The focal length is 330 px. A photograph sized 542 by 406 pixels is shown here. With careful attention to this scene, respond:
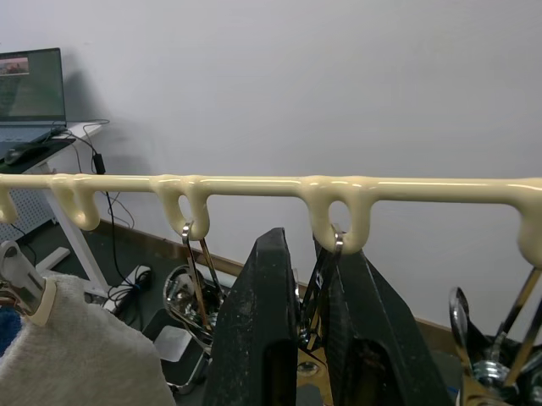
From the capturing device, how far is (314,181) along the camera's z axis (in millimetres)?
73

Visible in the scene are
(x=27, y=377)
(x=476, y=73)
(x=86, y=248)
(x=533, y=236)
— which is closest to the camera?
(x=533, y=236)

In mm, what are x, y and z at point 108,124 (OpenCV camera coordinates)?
(-530, -248, 1074)

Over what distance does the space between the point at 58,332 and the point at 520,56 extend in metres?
0.69

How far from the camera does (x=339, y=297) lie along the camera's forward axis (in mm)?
71

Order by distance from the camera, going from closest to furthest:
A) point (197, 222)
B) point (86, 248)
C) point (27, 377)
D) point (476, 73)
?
point (197, 222) < point (27, 377) < point (476, 73) < point (86, 248)

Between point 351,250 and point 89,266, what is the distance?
123.5 cm

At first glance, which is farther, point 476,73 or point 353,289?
point 476,73

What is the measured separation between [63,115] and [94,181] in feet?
3.49

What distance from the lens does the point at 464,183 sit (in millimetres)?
64

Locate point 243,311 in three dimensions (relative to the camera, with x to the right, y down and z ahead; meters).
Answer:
(-0.005, 0.022, 0.065)

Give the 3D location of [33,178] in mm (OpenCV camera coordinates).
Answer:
(-69, -6, 95)

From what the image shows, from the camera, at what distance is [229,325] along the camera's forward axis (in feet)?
0.21

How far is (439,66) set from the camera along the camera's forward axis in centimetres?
58.7

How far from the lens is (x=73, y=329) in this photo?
0.15m

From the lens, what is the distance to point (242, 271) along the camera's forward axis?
0.08 m

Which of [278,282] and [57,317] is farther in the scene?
[57,317]

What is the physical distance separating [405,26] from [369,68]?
0.09 metres

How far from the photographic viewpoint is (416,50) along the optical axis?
592 mm

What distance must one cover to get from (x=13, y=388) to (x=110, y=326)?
1.72 inches

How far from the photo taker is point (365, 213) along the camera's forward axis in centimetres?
7.2

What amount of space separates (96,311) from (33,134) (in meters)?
0.98

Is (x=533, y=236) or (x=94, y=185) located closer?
(x=533, y=236)
